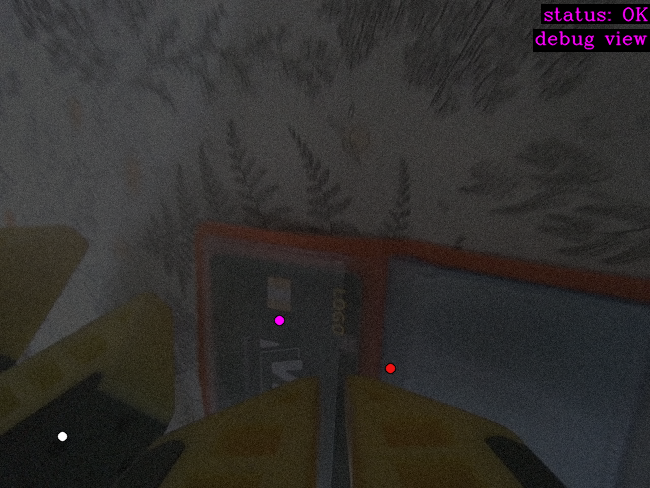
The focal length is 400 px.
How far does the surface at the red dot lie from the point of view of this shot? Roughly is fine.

It's 12 cm away.

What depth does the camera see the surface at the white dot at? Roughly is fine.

The surface at the white dot sits about 10 cm away.

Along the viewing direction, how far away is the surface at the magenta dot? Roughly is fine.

I'd estimate 12 cm.

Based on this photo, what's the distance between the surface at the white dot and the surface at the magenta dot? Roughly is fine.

Straight line: 6 cm.

